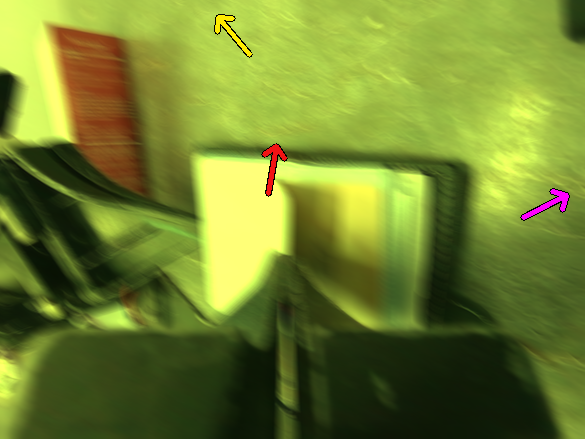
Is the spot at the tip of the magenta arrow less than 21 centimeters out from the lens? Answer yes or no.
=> Yes.
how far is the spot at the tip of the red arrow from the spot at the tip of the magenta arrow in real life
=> The distance of the spot at the tip of the magenta arrow from the spot at the tip of the red arrow is about 11.8 centimeters.
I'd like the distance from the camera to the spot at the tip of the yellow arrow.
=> Looking through the camera, the spot at the tip of the yellow arrow is about 19.3 centimeters away.
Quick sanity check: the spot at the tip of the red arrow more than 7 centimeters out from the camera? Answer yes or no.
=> Yes.
